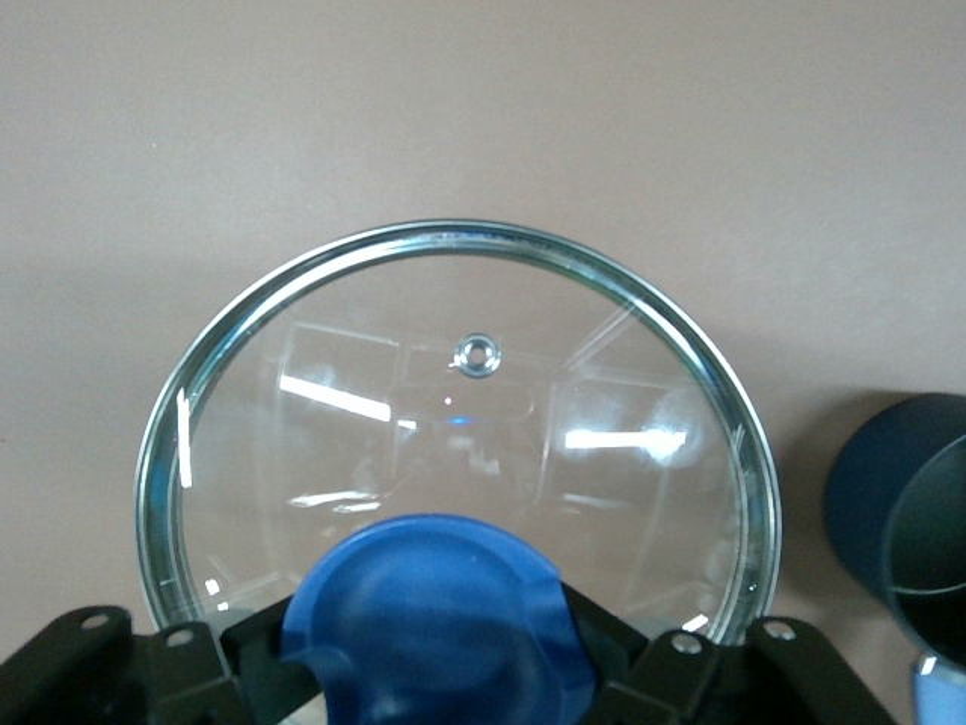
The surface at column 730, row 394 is 26 cm above the tabletop.
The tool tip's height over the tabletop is 27 cm.
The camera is 42 cm above the tabletop.
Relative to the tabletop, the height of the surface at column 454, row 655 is 31 cm.
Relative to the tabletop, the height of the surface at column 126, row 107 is 0 cm.
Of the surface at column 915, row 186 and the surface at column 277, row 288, the surface at column 915, row 186 is lower.
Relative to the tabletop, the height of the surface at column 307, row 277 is 26 cm.
